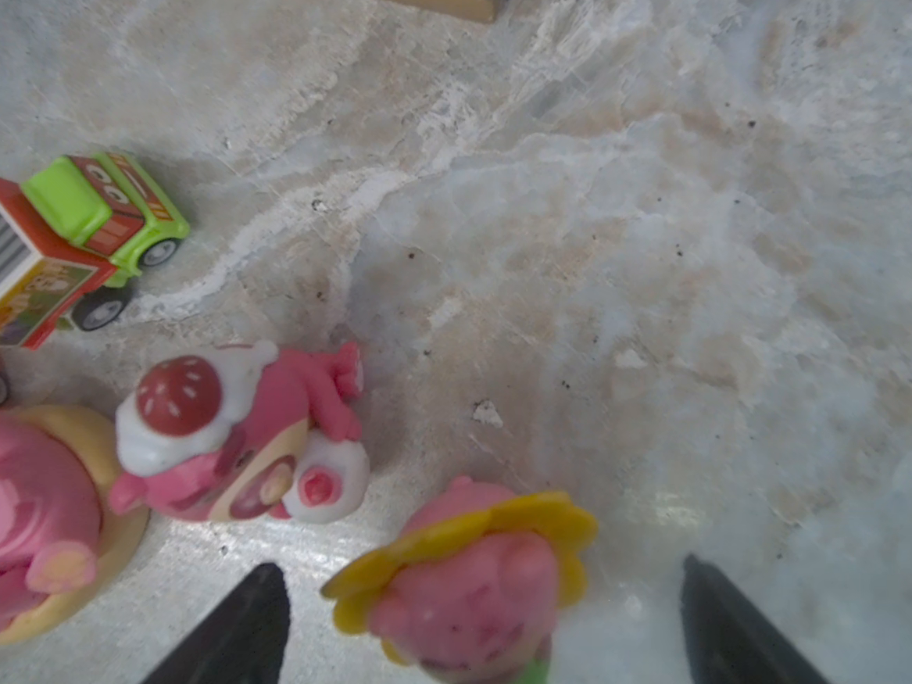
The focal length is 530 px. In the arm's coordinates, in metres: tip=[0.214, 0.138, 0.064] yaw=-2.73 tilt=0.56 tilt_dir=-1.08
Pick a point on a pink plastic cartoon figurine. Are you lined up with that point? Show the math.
Pink plastic cartoon figurine: at (224, 454)
Going straight down, the gripper lands at: (479, 592)
Gap right in the picture ≈ -0.047 m
Gap up in the picture ≈ 0.023 m
Picture right, in the arm's axes = (cos(yaw), sin(yaw)) = (cos(-2.73), sin(-2.73)) = (-0.916, -0.400)
Picture up, in the arm's axes = (-sin(yaw), cos(yaw)) = (0.400, -0.916)
Move = gap right × picture right + gap up × picture up = -0.047 × (-0.916, -0.400) + 0.023 × (0.400, -0.916) = (0.052, -0.002) m
New position = tip + move = (0.214, 0.138) + (0.052, -0.002) = (0.266, 0.136) m
Length of the move = √(0.052² + (-0.002)²) = 0.052 m
Lined up (within 0.02 m)? 0.052 ≥ 0.02, so no
